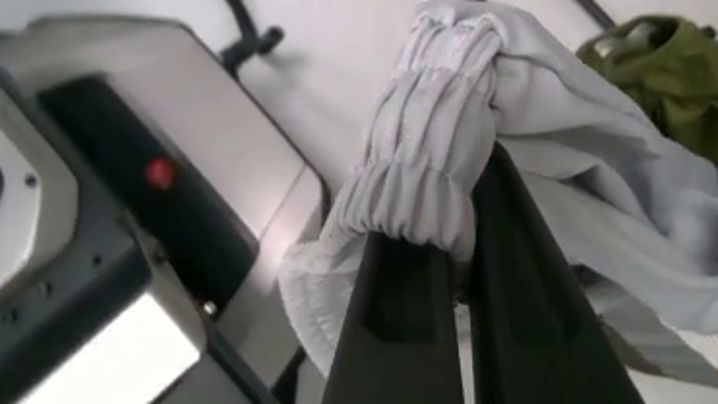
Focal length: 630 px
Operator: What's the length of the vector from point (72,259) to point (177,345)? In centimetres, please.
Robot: 8.6
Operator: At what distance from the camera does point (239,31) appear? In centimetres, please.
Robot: 93.2
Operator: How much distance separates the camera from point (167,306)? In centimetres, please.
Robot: 37.3
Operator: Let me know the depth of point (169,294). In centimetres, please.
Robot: 37.8
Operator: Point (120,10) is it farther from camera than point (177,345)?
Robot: yes
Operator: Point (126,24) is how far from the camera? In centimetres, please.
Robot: 65.7
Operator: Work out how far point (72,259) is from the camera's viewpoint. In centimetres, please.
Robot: 38.8
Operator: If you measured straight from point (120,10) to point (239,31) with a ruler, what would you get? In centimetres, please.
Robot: 17.4
